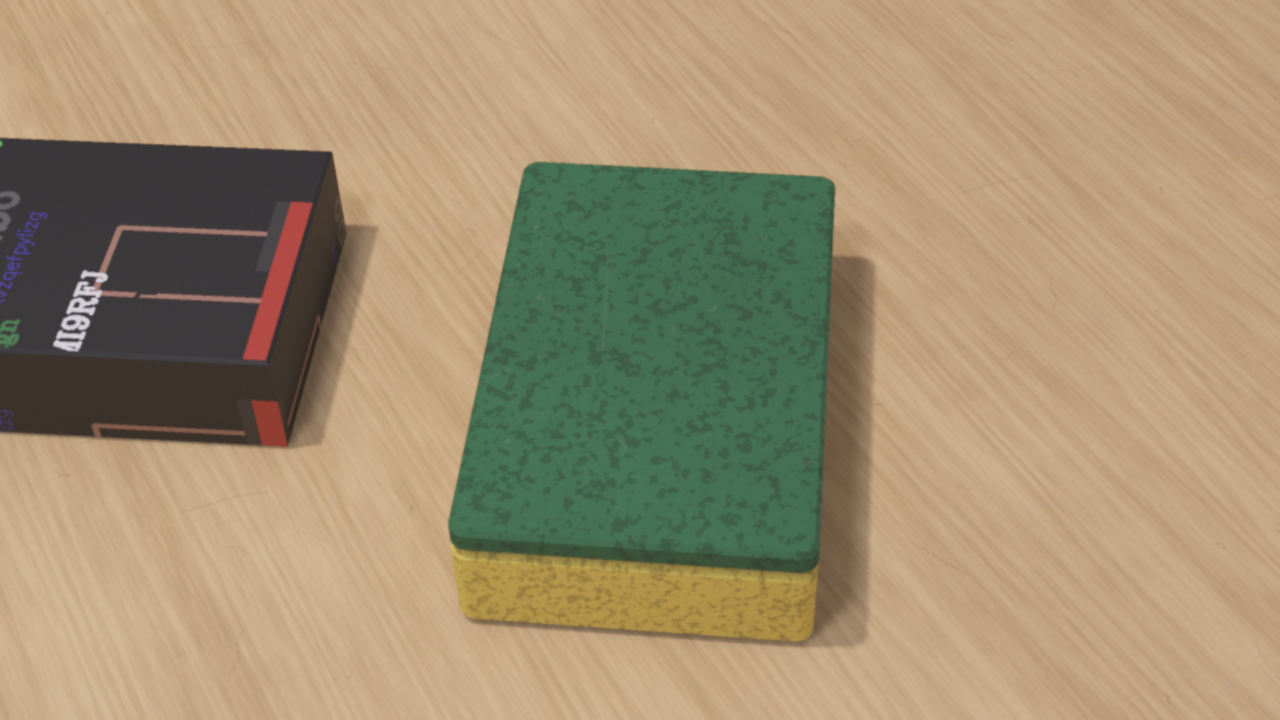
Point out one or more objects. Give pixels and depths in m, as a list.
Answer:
- sponge [652, 405]: 0.381 m

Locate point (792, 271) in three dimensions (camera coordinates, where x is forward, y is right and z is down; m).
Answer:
(0.406, 0.032, -0.019)

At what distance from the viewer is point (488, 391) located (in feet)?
1.260

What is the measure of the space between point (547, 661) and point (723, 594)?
0.038 metres

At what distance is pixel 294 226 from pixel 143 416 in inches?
2.07

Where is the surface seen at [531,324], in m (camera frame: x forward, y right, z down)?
(0.397, -0.022, -0.007)

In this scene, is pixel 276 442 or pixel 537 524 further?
pixel 276 442

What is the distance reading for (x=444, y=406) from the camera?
16.56 inches

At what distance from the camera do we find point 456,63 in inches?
19.85

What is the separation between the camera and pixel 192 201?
1.403 feet

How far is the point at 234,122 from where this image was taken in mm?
489

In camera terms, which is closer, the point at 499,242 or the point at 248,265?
the point at 248,265

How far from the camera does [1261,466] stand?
1.328 ft

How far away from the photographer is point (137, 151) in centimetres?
44.0

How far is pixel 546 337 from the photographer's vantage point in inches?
15.52

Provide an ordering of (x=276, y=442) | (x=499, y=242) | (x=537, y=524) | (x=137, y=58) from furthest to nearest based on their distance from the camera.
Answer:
1. (x=137, y=58)
2. (x=499, y=242)
3. (x=276, y=442)
4. (x=537, y=524)

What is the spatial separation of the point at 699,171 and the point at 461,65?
0.102 m

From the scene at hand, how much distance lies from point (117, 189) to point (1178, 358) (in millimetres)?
240
